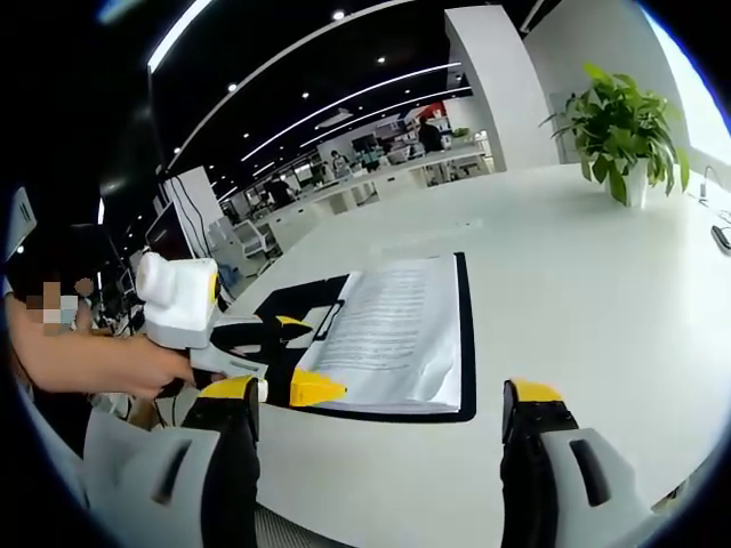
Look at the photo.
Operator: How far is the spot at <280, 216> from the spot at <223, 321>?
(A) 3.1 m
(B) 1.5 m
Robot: (A) 3.1 m
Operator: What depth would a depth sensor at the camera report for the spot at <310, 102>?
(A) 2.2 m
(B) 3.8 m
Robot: (B) 3.8 m
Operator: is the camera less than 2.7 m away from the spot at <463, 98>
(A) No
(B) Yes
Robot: (A) No
